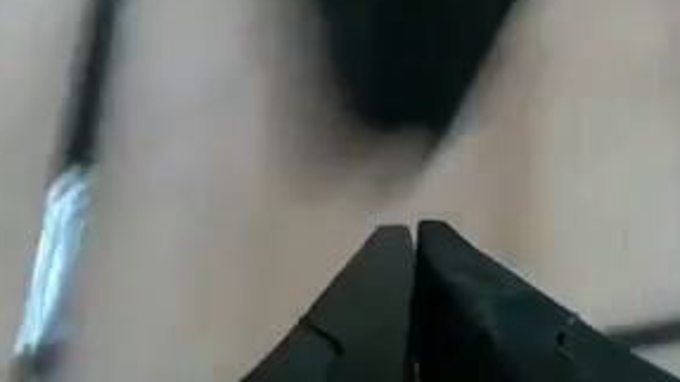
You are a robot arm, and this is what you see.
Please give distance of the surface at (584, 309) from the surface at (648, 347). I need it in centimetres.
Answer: Straight line: 1.5 cm.
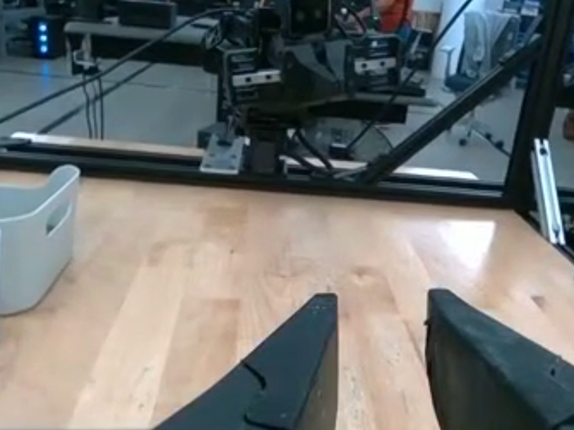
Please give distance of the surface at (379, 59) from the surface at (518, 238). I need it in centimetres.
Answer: Straight line: 29.3 cm.
